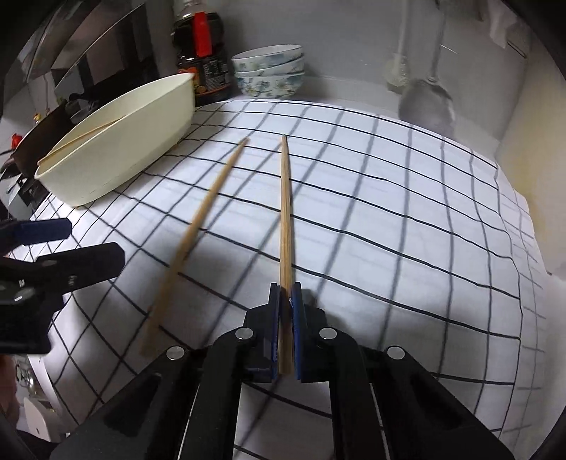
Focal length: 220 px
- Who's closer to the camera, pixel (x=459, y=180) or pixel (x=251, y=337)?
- Pixel (x=251, y=337).
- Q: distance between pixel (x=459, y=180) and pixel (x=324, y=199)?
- Around 179 mm, point to point.
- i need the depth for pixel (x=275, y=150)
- Close to 219 mm.
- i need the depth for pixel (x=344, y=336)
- About 76 mm from the camera.
